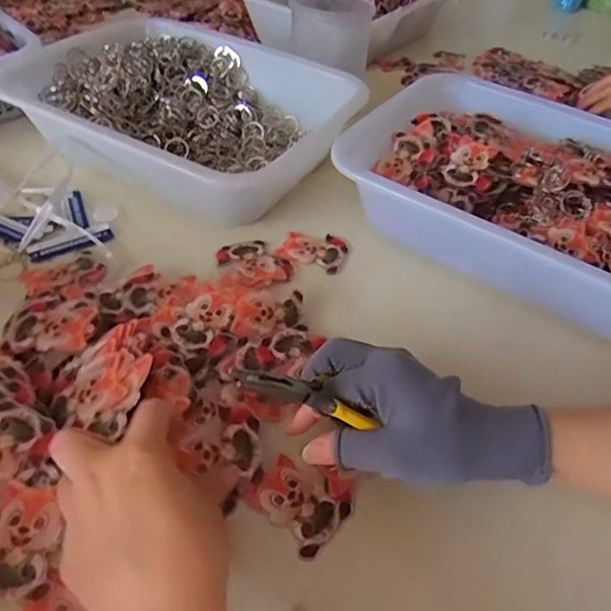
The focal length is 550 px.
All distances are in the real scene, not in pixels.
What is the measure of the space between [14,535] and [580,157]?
0.515 metres

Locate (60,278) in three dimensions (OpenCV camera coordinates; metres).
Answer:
(-0.199, -0.024, 0.465)

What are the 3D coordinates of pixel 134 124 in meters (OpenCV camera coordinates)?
(-0.175, -0.188, 0.568)

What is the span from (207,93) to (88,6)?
0.421 metres

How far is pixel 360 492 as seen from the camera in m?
0.355

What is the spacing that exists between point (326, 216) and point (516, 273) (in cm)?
19.7

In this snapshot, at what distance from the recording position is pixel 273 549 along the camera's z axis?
1.098 feet

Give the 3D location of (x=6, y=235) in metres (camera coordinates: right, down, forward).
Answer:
(-0.261, -0.063, 0.500)

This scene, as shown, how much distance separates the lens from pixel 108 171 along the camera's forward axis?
0.555 metres

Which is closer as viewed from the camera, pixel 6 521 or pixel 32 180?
pixel 6 521

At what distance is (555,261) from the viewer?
38.6 cm

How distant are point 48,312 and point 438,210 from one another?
0.306 m

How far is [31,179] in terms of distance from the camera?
1.822ft

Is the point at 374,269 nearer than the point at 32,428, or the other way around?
the point at 32,428

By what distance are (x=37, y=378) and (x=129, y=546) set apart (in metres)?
0.177

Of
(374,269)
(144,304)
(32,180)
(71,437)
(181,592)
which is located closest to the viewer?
(181,592)

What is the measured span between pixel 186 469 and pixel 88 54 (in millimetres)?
505

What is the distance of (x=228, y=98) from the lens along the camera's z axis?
2.004 ft

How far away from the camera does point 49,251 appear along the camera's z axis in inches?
19.39

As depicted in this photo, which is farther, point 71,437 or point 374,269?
point 374,269

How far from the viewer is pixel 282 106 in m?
0.638

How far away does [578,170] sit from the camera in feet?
1.550

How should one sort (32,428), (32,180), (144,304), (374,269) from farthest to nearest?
(32,180), (374,269), (144,304), (32,428)
